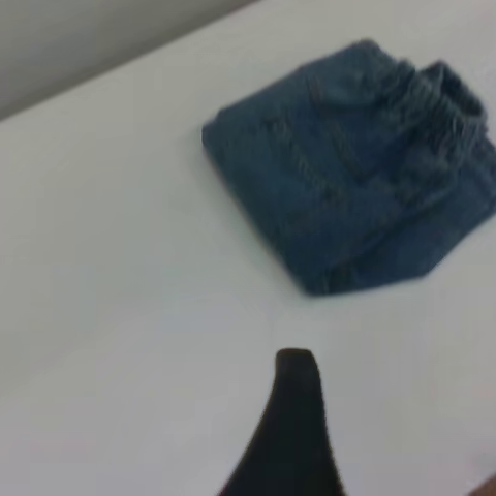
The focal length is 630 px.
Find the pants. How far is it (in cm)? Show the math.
Location: (352, 165)
Edges: (258, 231), (479, 98)
Span in pixels = sqrt((479 - 258)^2 + (231 - 98)^2) = 258 px
Real span: about 25.0 cm
Depth = focal length * real span / span in pixels = 630 * 25.0 / 258 = 61.0 cm
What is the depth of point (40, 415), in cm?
57.4
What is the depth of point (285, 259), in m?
0.611
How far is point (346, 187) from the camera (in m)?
0.615
